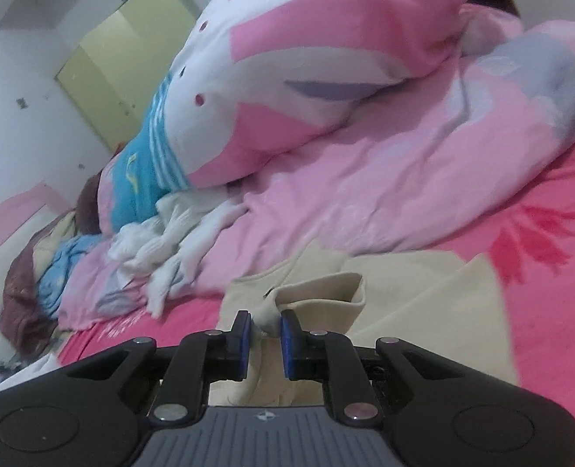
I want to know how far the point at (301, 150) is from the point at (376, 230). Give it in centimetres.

That's roughly 24.9 cm.

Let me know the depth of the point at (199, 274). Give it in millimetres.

Somewhere near 544 mm.

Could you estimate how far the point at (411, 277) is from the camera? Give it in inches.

The point at (411, 277) sits about 12.5 in away.

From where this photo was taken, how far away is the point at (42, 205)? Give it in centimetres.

127.3 cm or so.

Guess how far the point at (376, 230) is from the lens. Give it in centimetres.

Close to 39.0 cm.

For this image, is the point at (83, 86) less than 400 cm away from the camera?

Yes.

